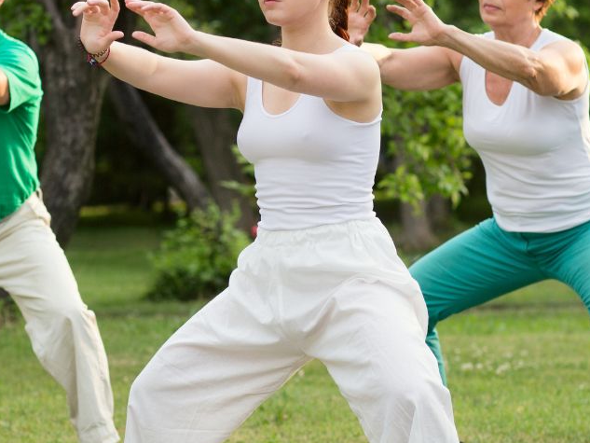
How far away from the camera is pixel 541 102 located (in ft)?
18.7

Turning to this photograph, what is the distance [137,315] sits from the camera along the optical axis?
14989 millimetres

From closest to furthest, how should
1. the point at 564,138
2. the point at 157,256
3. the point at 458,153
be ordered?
the point at 564,138 → the point at 458,153 → the point at 157,256

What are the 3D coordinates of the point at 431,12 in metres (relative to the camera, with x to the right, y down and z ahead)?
(0.43, -0.67, 4.76)

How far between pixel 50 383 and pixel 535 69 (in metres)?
5.31

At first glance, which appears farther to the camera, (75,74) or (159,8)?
(75,74)

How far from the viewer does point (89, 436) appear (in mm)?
6404

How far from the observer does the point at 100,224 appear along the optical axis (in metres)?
43.8

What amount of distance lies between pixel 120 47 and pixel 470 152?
324 inches

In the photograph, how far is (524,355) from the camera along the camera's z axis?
10.9 m

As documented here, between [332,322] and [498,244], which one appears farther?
[498,244]

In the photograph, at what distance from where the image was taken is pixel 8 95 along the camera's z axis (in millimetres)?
6085

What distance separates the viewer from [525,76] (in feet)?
16.7

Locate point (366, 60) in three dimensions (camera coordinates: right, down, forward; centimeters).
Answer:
(20, -45, 417)

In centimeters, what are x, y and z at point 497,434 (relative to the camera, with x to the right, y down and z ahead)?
(99, 105, 735)

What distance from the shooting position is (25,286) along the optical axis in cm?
646

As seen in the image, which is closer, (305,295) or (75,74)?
(305,295)

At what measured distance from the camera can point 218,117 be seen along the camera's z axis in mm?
24592

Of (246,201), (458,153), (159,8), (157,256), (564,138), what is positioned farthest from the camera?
(246,201)

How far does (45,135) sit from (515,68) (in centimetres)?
1105

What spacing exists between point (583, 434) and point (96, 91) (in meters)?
6.48

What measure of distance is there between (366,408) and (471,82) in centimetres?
212

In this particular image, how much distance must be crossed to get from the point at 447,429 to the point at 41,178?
10.3 metres
